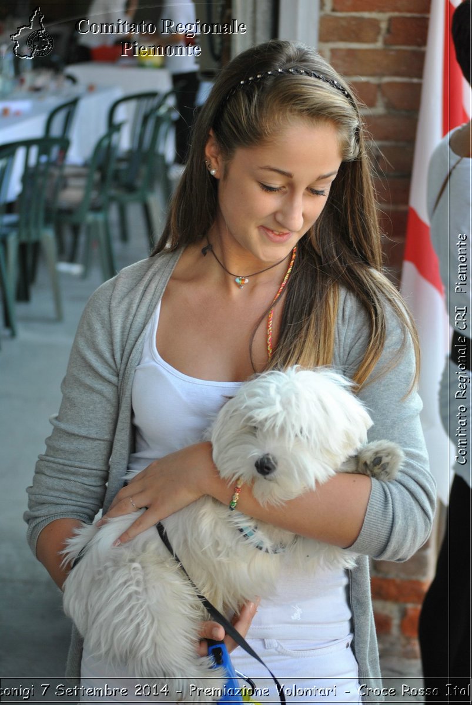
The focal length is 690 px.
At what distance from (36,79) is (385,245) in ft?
19.1

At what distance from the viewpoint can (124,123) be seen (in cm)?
553

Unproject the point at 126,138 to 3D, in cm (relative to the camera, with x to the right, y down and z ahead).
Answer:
(-118, -230, 740)

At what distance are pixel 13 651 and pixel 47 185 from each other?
334 cm

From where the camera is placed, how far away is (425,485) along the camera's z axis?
119 cm

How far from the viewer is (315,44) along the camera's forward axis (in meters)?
2.00

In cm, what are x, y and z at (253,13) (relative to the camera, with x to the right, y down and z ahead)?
(5, -98, 199)

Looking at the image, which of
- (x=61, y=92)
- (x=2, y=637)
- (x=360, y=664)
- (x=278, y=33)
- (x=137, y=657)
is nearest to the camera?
(x=137, y=657)

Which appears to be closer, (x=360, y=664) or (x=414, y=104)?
(x=360, y=664)

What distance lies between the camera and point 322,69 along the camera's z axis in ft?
4.08

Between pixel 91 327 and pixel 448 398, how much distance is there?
0.95 meters

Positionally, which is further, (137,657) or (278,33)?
(278,33)

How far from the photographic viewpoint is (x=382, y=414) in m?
1.25

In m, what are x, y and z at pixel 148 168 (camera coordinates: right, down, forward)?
(-0.75, -1.56, 5.86)

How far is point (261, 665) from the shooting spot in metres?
1.24

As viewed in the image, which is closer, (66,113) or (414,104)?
(414,104)

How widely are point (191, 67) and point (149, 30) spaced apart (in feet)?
0.78

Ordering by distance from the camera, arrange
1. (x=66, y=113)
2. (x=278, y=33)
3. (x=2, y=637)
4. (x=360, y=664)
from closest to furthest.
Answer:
1. (x=360, y=664)
2. (x=278, y=33)
3. (x=2, y=637)
4. (x=66, y=113)

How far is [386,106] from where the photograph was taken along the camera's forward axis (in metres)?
2.04

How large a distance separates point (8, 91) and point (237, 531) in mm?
6221

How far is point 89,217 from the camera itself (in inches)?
211

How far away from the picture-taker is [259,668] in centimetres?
124

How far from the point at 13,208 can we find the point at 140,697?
521cm
